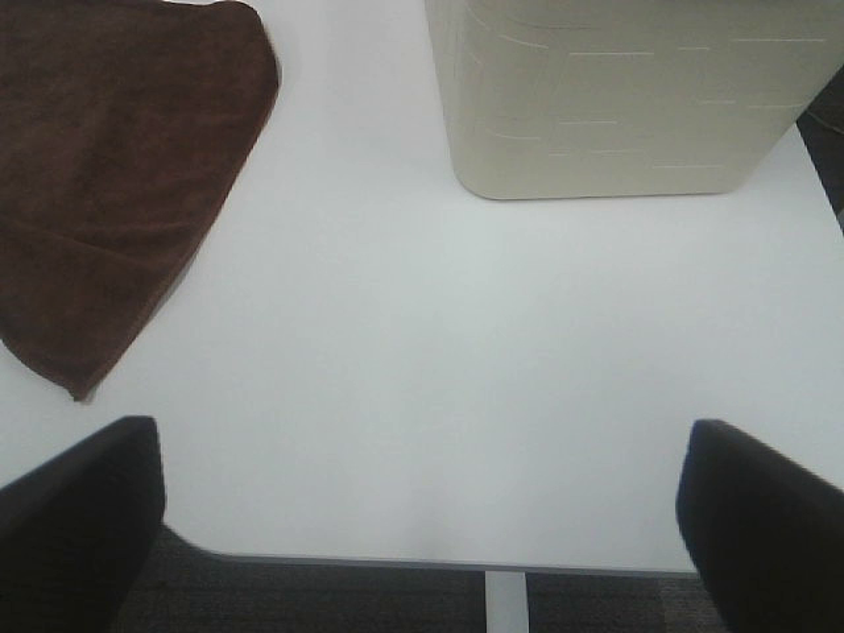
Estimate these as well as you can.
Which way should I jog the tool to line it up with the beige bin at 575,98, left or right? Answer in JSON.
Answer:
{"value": "right"}
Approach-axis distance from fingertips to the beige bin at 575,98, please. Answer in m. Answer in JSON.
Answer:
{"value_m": 0.284}
